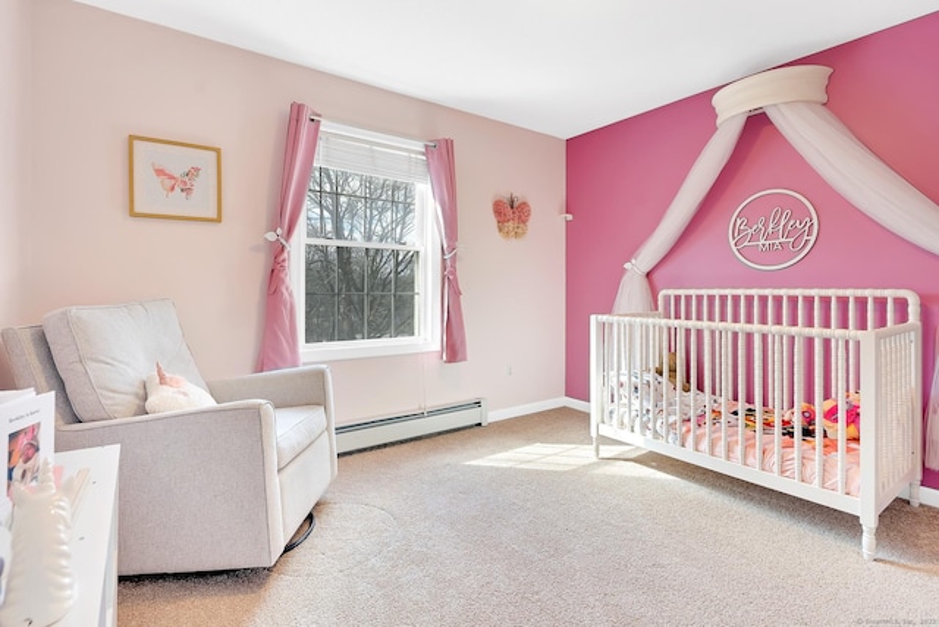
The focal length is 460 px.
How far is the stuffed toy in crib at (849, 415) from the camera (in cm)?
217.3
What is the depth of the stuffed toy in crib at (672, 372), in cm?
303.2
